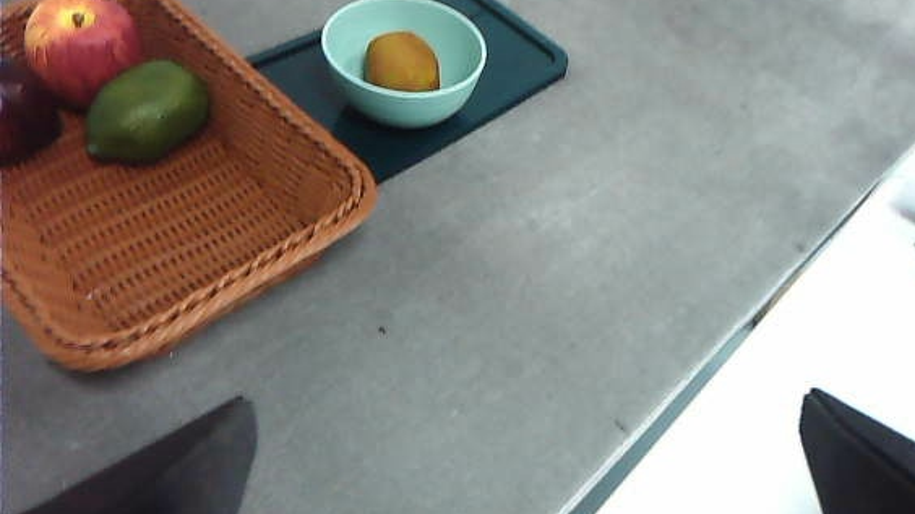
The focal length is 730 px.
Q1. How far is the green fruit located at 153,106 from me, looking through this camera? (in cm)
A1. roughly 47.0 cm

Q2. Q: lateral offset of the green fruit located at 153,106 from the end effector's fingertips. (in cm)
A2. left: 24.1 cm

